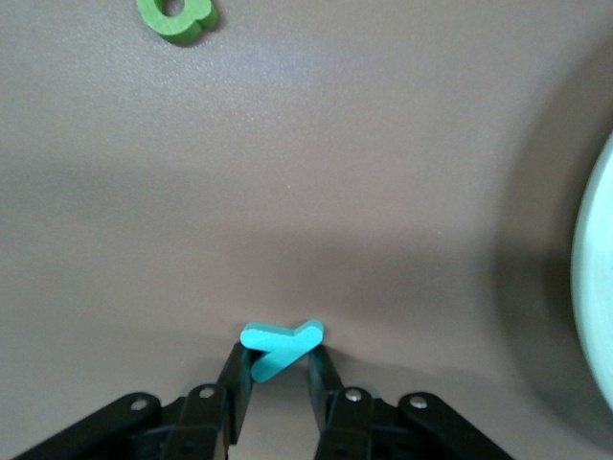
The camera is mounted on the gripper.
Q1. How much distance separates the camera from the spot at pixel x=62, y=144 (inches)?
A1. Roughly 5.7 inches from the viewpoint.

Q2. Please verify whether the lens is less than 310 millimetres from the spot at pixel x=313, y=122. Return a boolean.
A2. True

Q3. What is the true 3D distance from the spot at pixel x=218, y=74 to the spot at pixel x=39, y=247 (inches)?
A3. About 4.1 inches.

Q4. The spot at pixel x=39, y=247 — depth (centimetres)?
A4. About 15.3 centimetres.

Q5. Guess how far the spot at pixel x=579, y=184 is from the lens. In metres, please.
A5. Approximately 0.137 metres.

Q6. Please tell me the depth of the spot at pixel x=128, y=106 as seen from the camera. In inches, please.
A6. Depth: 5.6 inches.

